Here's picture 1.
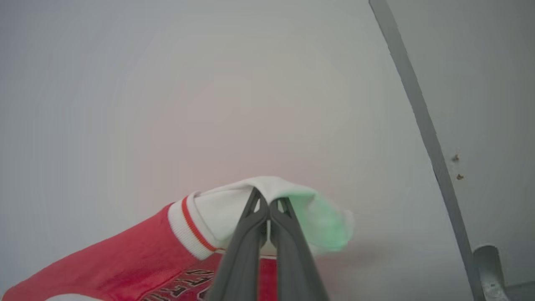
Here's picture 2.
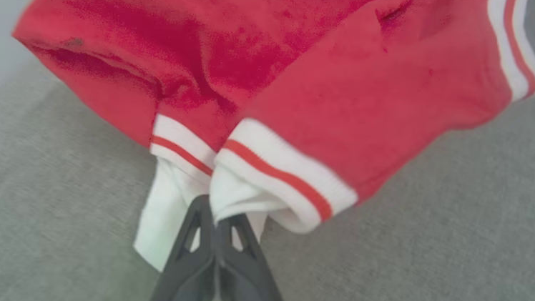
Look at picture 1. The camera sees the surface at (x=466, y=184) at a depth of 34 centimetres.
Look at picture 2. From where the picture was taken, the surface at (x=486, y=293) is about 16 centimetres away.
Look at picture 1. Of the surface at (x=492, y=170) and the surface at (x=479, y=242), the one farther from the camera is the surface at (x=479, y=242).
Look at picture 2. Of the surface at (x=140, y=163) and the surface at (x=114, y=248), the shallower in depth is the surface at (x=114, y=248).
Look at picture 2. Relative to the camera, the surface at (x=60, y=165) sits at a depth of 18 centimetres.
